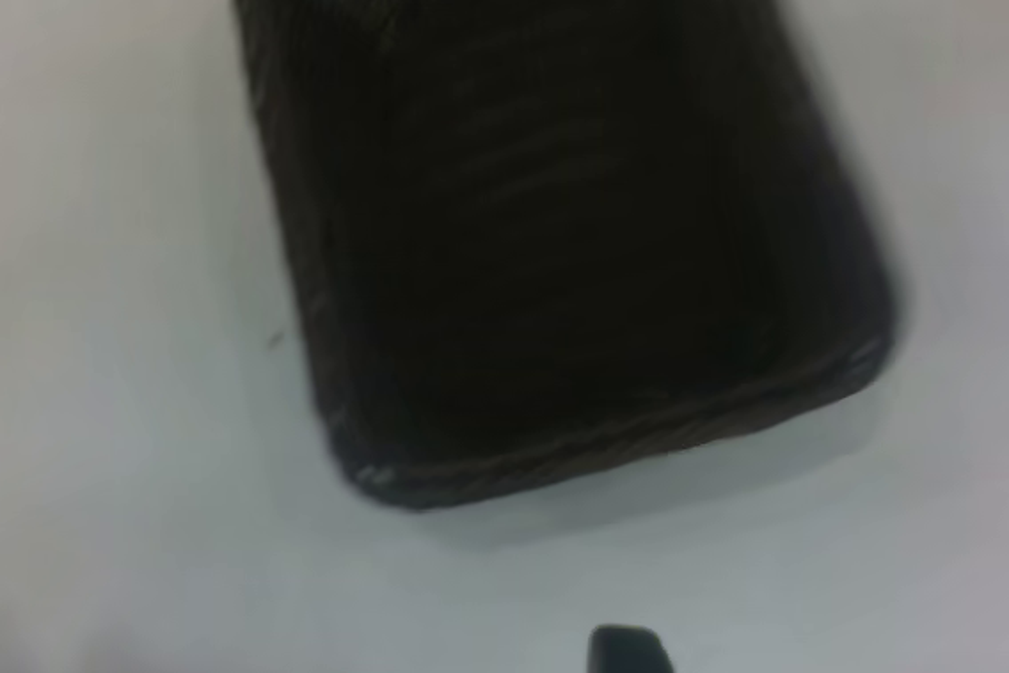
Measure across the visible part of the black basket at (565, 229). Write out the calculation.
Real size ≈ 18.4 cm
Opposite edges: (288, 265), (837, 149)
Apparent size = sqrt((837 - 288)^2 + (265 - 149)^2) = 561 px
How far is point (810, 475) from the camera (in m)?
0.420
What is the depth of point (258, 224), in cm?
50.7
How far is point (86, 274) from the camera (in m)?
0.521
